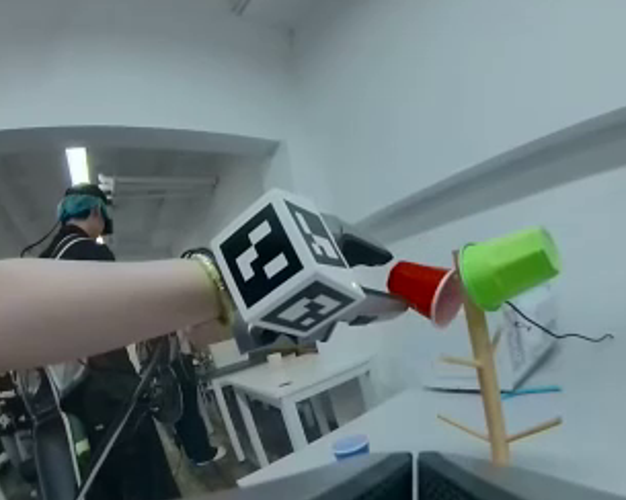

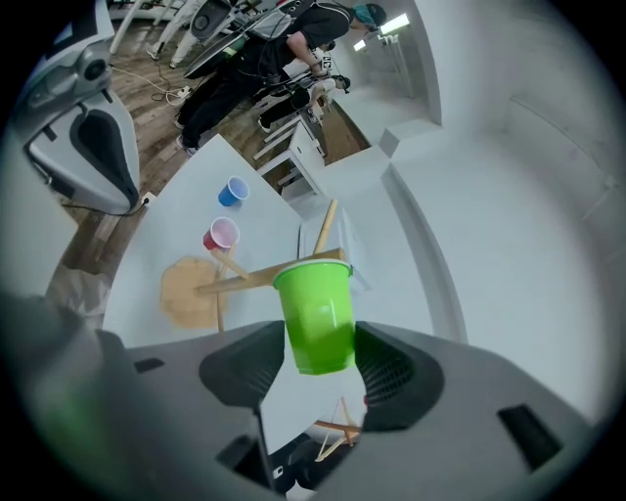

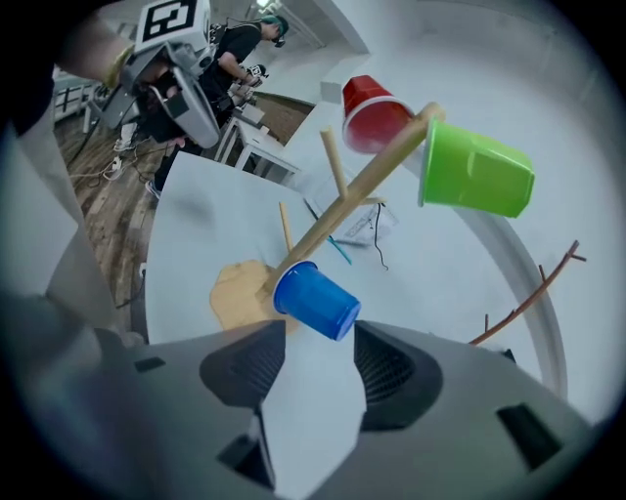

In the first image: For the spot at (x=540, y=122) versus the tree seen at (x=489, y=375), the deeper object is the spot at (x=540, y=122).
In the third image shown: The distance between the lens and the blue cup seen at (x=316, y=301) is 5 in.
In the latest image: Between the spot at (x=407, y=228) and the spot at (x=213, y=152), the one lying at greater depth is the spot at (x=213, y=152).
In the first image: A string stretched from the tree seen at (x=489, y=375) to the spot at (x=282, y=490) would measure 11 in.
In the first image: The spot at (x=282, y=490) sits 3 in from the camera.
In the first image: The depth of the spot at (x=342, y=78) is 70 in.
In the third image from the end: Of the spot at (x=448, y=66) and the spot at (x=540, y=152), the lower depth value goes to the spot at (x=540, y=152).
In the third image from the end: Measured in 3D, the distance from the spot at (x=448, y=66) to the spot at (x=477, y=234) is 29 in.
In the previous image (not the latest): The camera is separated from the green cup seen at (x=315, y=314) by 4 in.
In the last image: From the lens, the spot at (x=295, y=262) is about 7 in away.
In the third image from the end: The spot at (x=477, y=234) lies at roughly 47 in from the camera.
